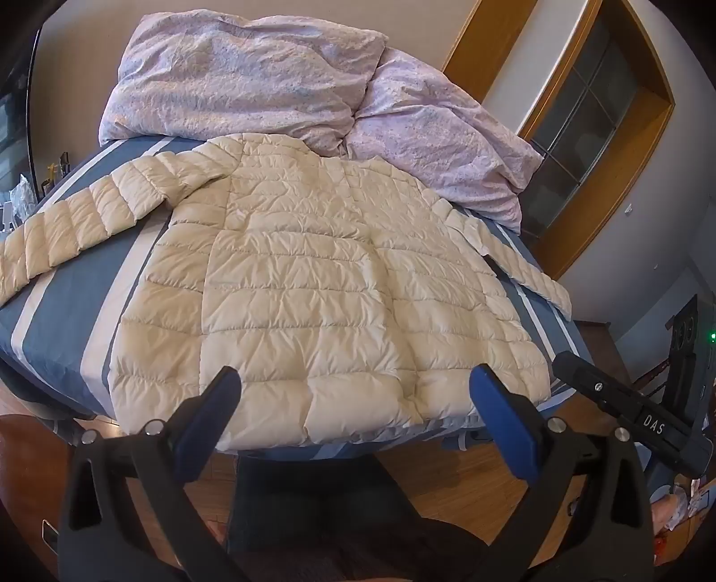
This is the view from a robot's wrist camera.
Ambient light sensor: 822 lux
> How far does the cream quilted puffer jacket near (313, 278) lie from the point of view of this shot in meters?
Along the camera's viewing axis, the cream quilted puffer jacket near (313, 278) is 0.285 m out.
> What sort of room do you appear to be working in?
It looks like a bedroom in a home.
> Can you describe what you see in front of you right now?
I see a cream quilted jacket spread out with its sleeves stretched to either side on a blue and white striped sheet. Two patterned pale pillows lie behind it, and there is a wooden-framed door to the right. Dark gripper jaws with blue pads are visible in the foreground.
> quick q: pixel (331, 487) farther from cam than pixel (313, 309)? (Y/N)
Y
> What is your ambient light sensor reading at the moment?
My ambient light sensor reads 822 lux.
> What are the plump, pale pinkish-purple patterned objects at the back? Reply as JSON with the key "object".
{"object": "pillows"}
